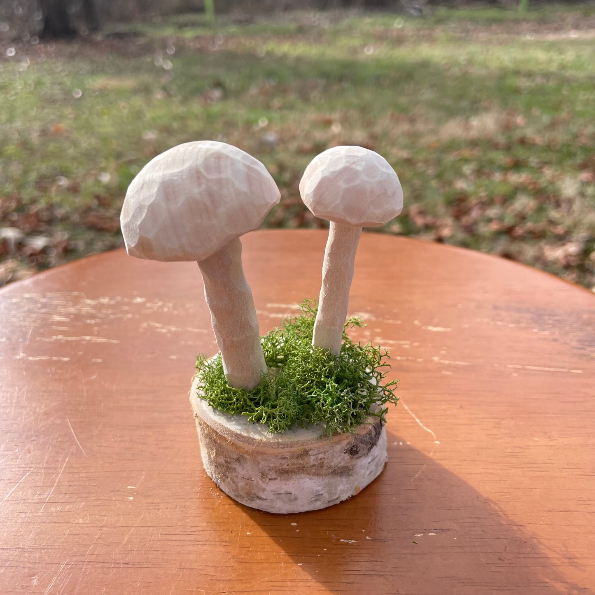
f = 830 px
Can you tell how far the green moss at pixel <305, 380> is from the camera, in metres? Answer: 0.296 m
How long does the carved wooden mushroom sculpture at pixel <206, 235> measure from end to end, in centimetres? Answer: 7.4 cm
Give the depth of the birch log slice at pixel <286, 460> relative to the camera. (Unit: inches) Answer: 11.0 in
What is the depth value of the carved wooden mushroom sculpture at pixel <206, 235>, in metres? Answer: 0.240 m
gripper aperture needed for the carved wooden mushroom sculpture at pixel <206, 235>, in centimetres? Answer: 4.6 cm
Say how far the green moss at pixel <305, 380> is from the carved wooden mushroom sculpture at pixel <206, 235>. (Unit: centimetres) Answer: 7.9 cm
